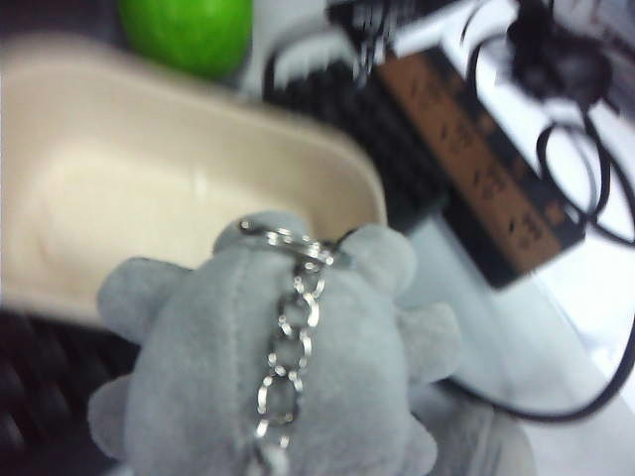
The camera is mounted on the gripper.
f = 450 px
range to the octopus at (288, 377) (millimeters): 84
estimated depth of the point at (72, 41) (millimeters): 302
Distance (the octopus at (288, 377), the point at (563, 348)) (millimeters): 298
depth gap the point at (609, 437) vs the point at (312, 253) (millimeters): 199
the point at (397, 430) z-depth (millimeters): 88
